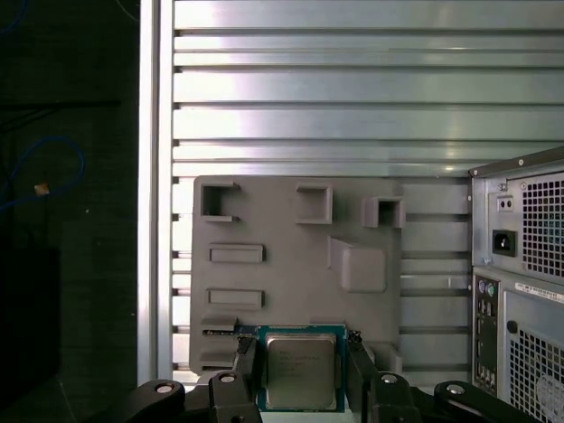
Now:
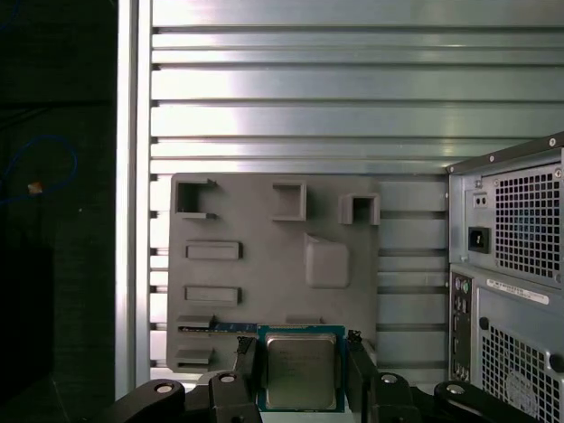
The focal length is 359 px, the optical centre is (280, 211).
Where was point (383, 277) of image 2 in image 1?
[405, 280]
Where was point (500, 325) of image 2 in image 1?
[530, 329]
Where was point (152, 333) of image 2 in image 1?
[174, 336]
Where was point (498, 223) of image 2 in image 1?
[525, 227]
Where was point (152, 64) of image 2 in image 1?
[174, 67]
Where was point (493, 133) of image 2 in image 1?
[516, 136]
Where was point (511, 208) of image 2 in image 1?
[540, 211]
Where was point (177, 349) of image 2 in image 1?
[201, 352]
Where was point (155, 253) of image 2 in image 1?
[177, 256]
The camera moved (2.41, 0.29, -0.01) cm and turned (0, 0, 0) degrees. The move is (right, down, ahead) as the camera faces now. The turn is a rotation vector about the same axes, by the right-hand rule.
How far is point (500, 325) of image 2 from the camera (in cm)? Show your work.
Match in image 1: (530, 329)
Lens distortion: small
Without the rotation = (530, 329) rotated by (0, 0, 0) degrees = (530, 329)
Shift in x = 530 − 500 = 30 px
Pixels from centre = 530 − 280 = 250 px
Depth = (focal length × move right − pixels from centre × move ahead) ÷ shift = (359 × 2.41 − 250 × (-0.01)) ÷ 30 = (865.19 − (-2.5)) ÷ 30 = 867.69 ÷ 30 = 28.9 cm
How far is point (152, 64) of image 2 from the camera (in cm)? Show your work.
Match in image 1: (174, 67)
Lens distortion: small
Without the rotation = (174, 67) rotated by (0, 0, 0) degrees = (174, 67)
Shift in x = 174 − 152 = 22 px
Pixels from centre = 174 − 280 = -106 px
Depth = (focal length × move right − pixels from centre × move ahead) ÷ shift = (359 × 2.41 − (-106) × (-0.01)) ÷ 22 = (865.19 − 1.06) ÷ 22 = 864.13 ÷ 22 = 39.3 cm
